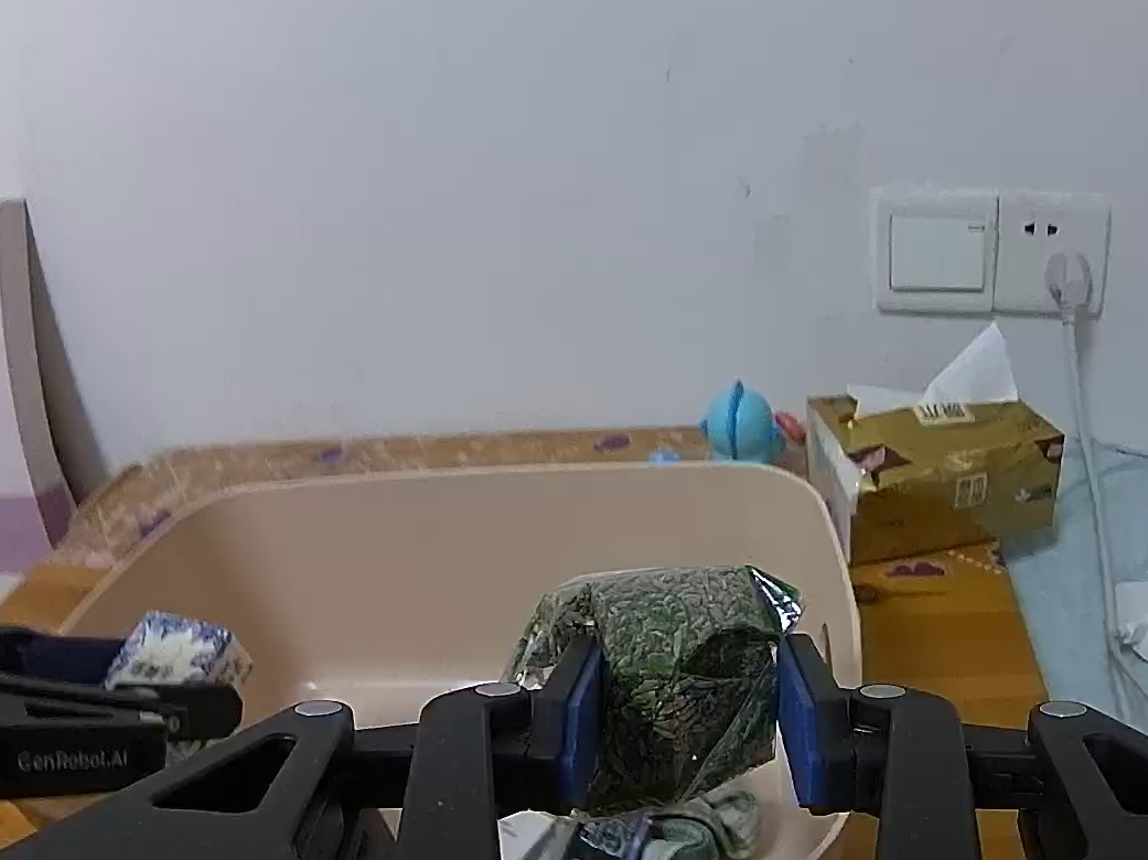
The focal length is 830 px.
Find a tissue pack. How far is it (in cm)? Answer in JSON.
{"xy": [922, 475], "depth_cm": 43.1}
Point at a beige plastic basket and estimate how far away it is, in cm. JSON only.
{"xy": [377, 590], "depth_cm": 37.1}
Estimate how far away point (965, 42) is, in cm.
47.5
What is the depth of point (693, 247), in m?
0.568
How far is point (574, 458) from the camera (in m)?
0.604
